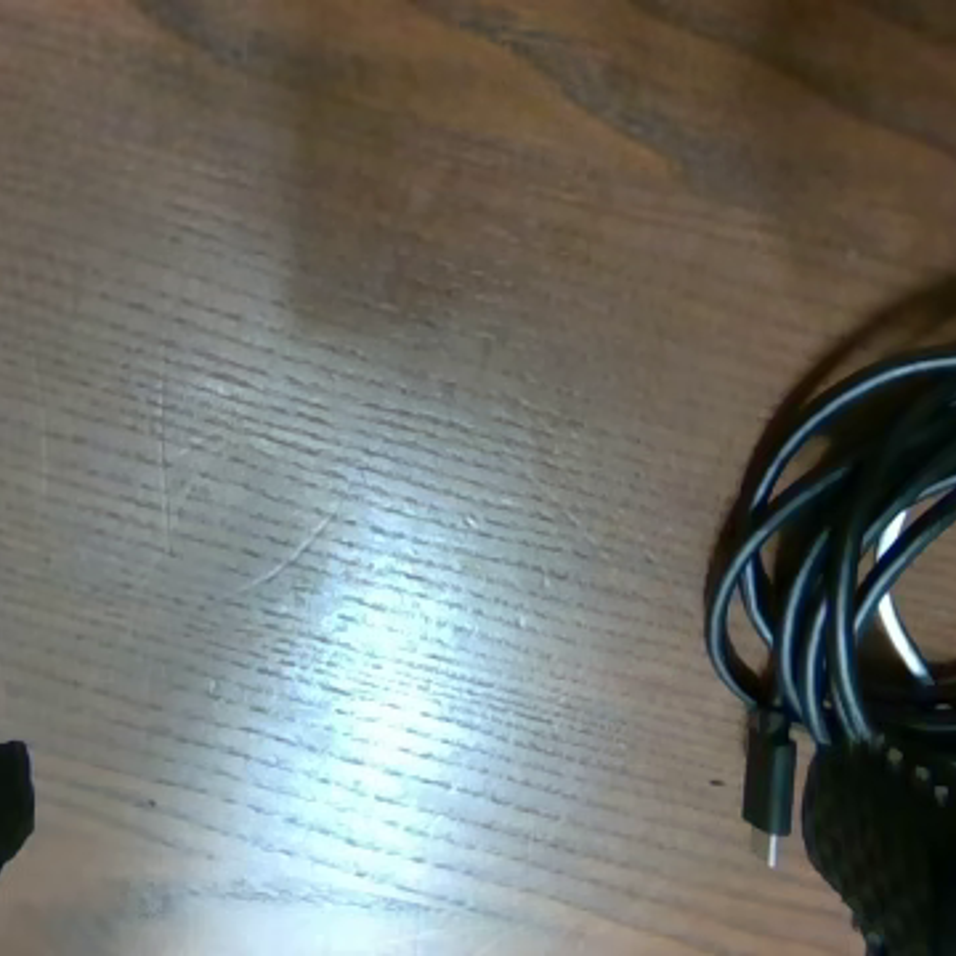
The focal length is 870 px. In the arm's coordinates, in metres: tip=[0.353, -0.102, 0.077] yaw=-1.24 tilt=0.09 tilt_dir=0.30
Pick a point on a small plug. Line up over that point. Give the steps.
Small plug: at (768, 787)
Going straight down, the gripper lands at: (418, 493)
Error right in the image ≈ 0.079 m
Error up in the image ≈ -0.066 m
Image right, in the arm's axes = (cos(yaw), sin(yaw)) = (cos(-1.24), sin(-1.24)) = (0.325, -0.946)
Image up, in the arm's axes = (-sin(yaw), cos(yaw)) = (0.946, 0.325)
Move = error right * image right + error up * image up = 0.079 * (0.325, -0.946) + (-0.066) * (0.946, 0.325) = (-0.037, -0.096) m
Target = tip + move = (0.353, -0.102) + (-0.037, -0.096) = (0.316, -0.198) m
Length of the move = sqrt((-0.037)^2 + (-0.096)^2) = 0.103 m
Lined up before the move (within 0.02 m)? 0.103 >= 0.02, so no
